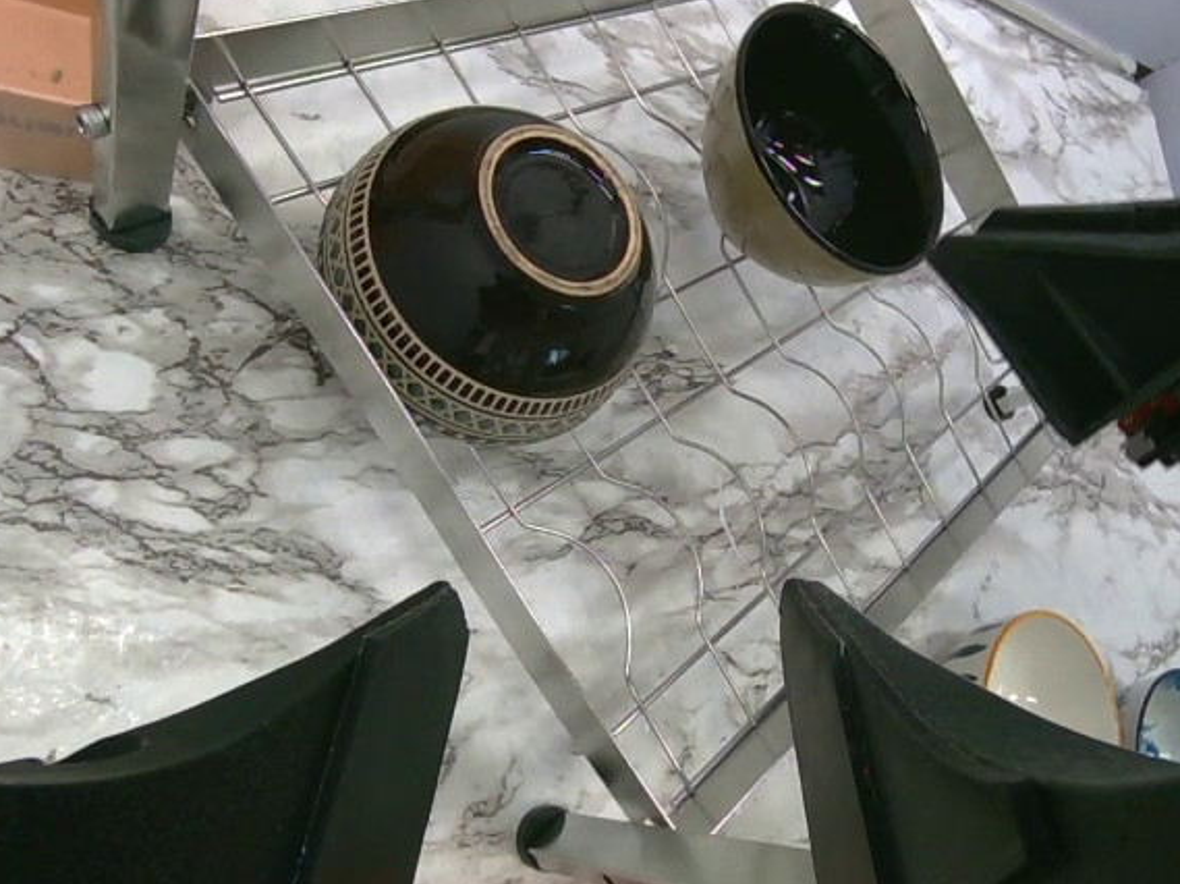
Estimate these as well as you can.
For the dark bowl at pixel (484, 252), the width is 91 millimetres.
